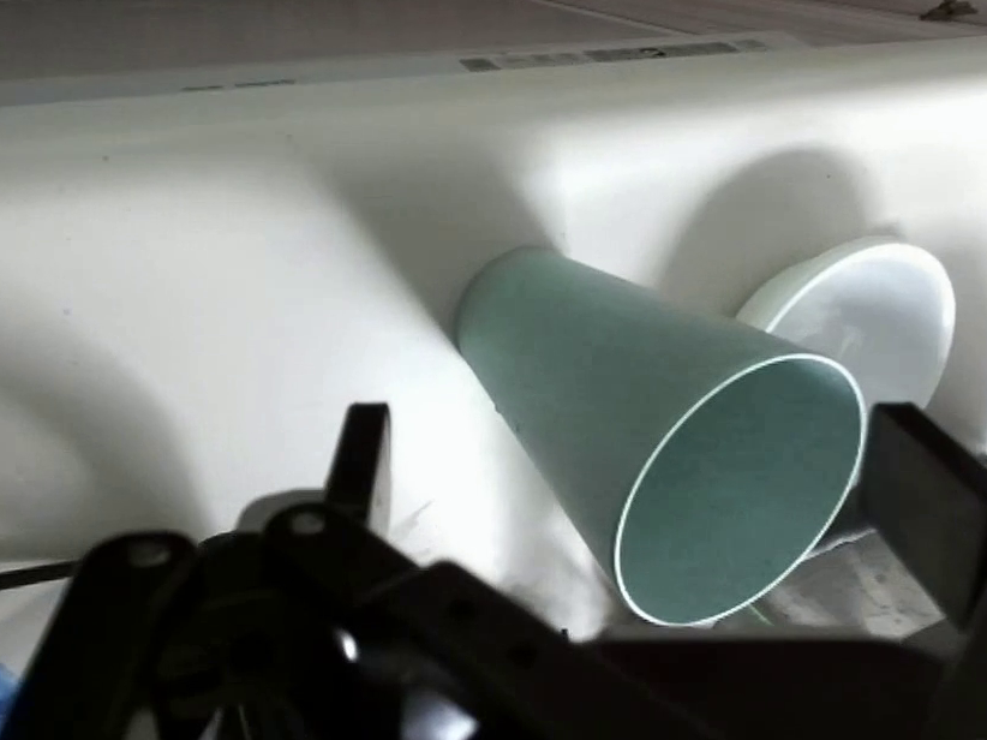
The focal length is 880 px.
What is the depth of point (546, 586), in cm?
44.2
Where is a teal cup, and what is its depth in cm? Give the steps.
Location: (689, 484)
Endpoints: (484, 387), (827, 524)
Apparent span = √((827 - 484)² + (524 - 387)²) = 369 px
Actual span ≈ 12.0 cm
Depth = focal length × actual span / apparent span = 880 × 12.0 / 369 = 28.6 cm
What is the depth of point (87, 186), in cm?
25.9
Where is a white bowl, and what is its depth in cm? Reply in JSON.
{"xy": [855, 304], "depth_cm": 41.4}
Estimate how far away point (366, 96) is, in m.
0.30
